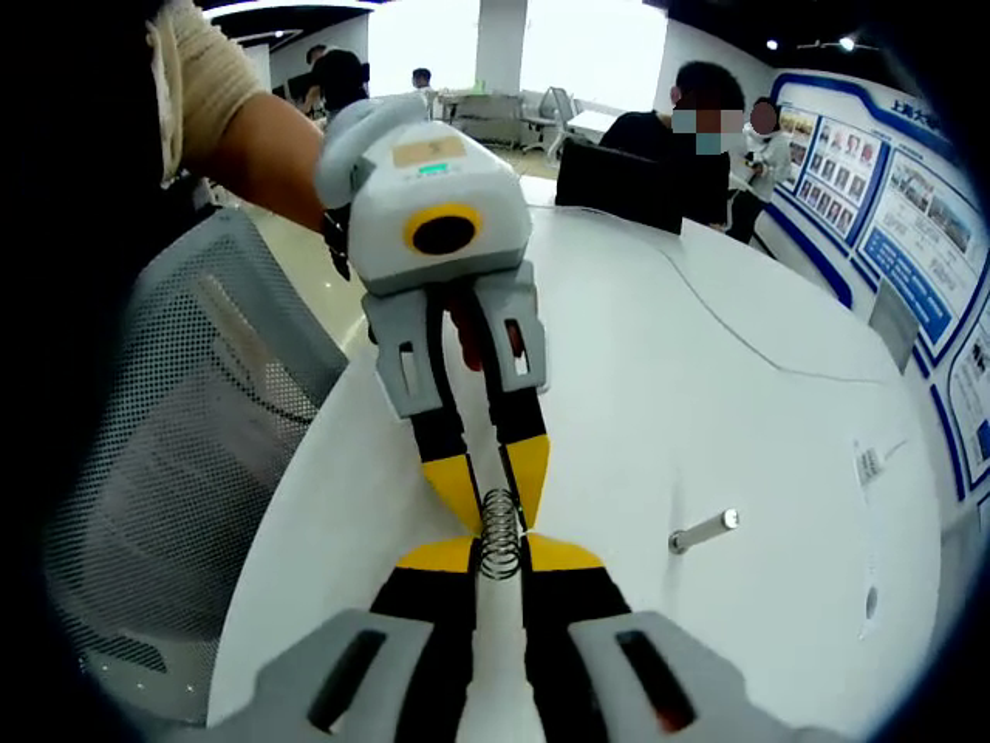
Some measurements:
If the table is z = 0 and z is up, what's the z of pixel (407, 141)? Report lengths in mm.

174

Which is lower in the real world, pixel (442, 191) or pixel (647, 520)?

pixel (647, 520)

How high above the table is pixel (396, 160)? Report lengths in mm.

169

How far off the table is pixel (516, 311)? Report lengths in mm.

96

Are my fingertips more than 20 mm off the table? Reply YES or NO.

YES

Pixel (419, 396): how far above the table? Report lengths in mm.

76

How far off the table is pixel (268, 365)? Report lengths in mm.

24

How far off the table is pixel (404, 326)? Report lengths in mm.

94

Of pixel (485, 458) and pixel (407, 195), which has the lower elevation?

pixel (485, 458)

